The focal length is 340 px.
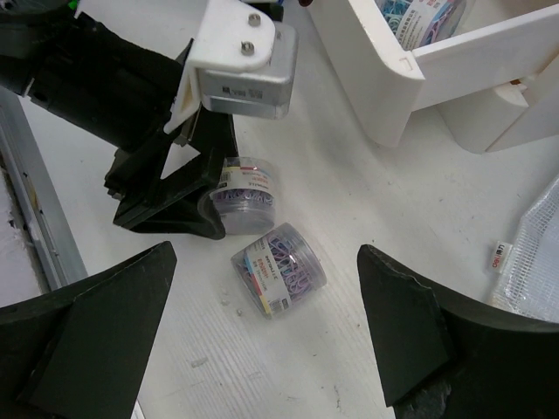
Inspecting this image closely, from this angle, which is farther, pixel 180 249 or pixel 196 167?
pixel 180 249

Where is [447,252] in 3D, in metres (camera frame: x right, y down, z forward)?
(0.145, 0.033, 0.294)

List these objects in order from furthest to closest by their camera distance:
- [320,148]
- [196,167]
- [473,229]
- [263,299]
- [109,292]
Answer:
1. [320,148]
2. [473,229]
3. [263,299]
4. [196,167]
5. [109,292]

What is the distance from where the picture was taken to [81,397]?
0.082 m

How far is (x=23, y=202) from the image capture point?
1.148 ft

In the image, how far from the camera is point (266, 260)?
24.7cm

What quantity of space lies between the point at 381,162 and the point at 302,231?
101 mm

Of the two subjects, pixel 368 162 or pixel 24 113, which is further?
pixel 24 113

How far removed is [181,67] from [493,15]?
0.263 meters

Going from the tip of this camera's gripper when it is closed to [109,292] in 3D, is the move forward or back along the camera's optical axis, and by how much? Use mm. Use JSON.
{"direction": "back", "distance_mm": 55}

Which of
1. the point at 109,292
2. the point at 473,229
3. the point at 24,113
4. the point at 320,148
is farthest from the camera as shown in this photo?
the point at 24,113

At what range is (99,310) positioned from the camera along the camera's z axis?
8.9 cm

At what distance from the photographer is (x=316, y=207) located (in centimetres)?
31.7

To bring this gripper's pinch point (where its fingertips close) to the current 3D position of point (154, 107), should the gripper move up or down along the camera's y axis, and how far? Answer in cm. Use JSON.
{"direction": "up", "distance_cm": 7.5}

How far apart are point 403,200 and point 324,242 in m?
0.083

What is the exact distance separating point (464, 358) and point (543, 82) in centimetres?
25.8

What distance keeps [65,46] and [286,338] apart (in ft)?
0.805

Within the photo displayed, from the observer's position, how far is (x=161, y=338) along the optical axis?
29.2 centimetres

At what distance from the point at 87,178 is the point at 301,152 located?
220 millimetres

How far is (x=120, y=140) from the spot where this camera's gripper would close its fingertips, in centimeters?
11.3

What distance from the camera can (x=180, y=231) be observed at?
0.261 meters

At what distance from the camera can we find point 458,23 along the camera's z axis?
0.791 feet

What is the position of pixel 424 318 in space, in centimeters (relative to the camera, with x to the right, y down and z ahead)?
(3.6, 2.6, 8.4)

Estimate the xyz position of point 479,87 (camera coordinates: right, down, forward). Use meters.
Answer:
(0.143, -0.091, 0.242)

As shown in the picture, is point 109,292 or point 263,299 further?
point 263,299

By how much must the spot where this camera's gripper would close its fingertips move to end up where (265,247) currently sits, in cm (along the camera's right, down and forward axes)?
(-0.4, 0.8, 10.4)

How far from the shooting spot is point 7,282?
0.316m
